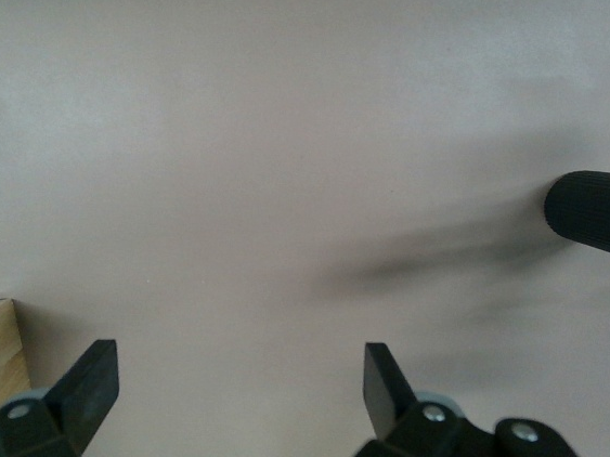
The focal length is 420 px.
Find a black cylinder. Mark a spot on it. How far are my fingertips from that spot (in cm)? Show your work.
Where the fingertips would meet: at (244, 351), depth ≈ 16.4 cm
Black cylinder: at (584, 209), depth ≈ 49.8 cm
Forward = object depth − fingertip depth = 49.8 − 16.4 = 33.4 cm
Right of the fingertips ≈ 38.5 cm
Down from the fingertips ≈ -4.7 cm
Total distance = √(forward² + right² + down²) = √(33.4² + 38.5² + (-4.7)²) = 51.2 cm
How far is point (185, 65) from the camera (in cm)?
53.8
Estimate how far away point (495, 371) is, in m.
0.60
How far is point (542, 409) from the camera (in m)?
0.61
